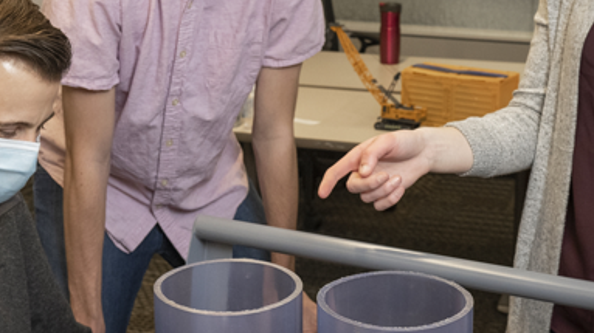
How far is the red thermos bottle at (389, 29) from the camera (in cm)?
380.9
